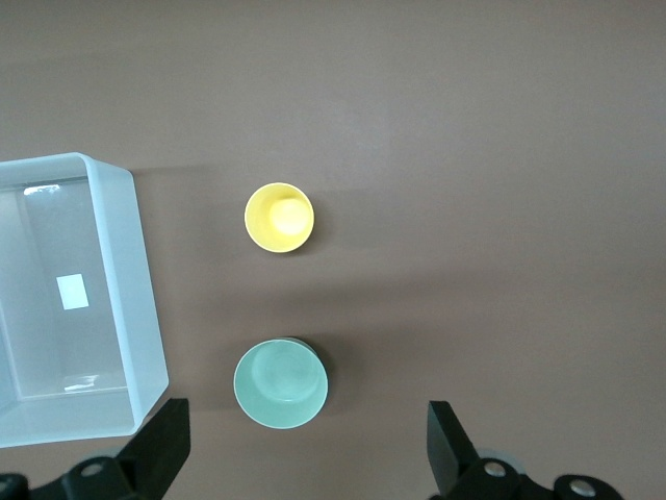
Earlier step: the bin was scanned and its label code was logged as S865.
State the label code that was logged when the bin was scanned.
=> The logged label code was S865.
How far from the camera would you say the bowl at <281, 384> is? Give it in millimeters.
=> roughly 555 millimeters
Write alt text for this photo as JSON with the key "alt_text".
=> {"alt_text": "Two cups, one yellow and one teal, on a plain grey-brown surface beside a pale blue plastic bin, with black gripper fingers at the bottom edge."}
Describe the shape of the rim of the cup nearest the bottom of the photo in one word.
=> Round
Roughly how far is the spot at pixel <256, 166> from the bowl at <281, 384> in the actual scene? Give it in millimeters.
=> roughly 296 millimeters
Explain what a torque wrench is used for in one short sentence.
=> A torque wrench is used to tighten fasteners to a set torque.
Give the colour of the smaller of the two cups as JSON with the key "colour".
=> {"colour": "yellow"}
